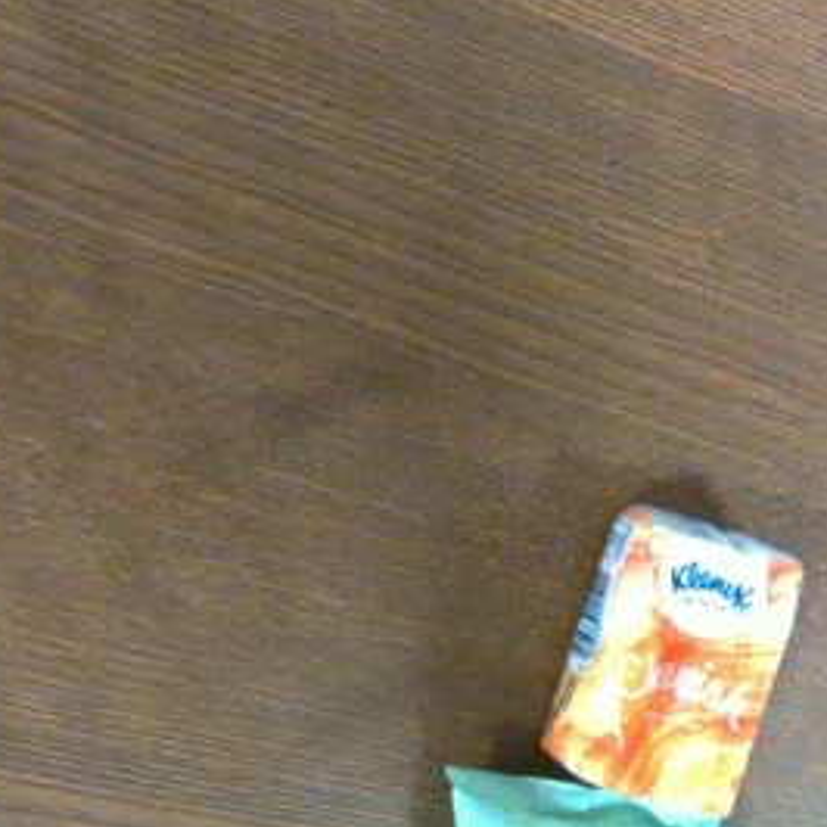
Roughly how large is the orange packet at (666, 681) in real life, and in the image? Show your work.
True span ≈ 7.7 cm
Edge pixels: (630, 793), (717, 527)
Span in the image = √((717 - 630)² + (793 - 527)²) = 280 px
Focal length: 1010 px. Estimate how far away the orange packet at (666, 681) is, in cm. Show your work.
Distance from the camera = focal length × true span / span in the image = 1010 × 7.7 / 280 = 27.8 cm
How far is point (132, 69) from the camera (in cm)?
27.2
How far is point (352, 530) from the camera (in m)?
0.287
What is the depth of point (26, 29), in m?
0.267
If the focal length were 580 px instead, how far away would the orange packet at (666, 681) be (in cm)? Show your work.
Distance from the camera = focal length × true span / span in the image = 580 × 7.7 / 280 = 15.9 cm
